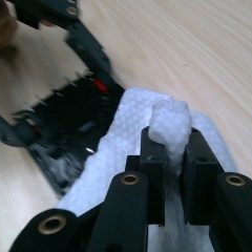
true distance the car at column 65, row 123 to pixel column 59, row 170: 0.029 m
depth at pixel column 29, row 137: 0.139 m
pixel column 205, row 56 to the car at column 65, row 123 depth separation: 0.057 m
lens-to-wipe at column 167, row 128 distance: 0.082 m
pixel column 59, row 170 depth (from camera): 0.139 m
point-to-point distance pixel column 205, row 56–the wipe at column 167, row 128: 0.150 m
